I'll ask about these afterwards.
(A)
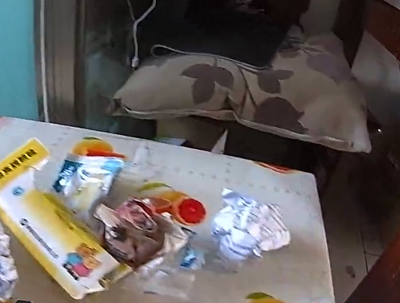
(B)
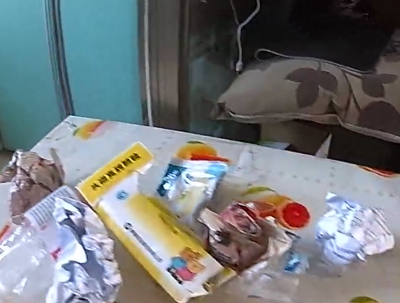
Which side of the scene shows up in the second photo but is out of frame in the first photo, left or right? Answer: left
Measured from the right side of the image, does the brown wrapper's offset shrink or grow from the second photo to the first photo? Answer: grow
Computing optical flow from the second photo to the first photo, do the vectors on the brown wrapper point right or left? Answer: left
